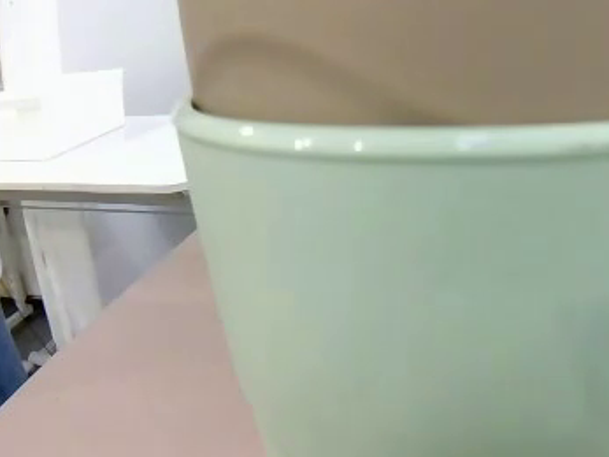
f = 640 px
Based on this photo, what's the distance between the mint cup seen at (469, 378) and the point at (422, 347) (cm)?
Roughly 0.6 centimetres
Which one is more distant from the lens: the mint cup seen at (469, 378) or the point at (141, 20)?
The point at (141, 20)
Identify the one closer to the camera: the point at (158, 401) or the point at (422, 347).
The point at (422, 347)
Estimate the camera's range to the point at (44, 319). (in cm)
Roughly 261.2 centimetres
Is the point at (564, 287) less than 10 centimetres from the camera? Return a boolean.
True
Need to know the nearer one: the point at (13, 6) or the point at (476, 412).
The point at (476, 412)
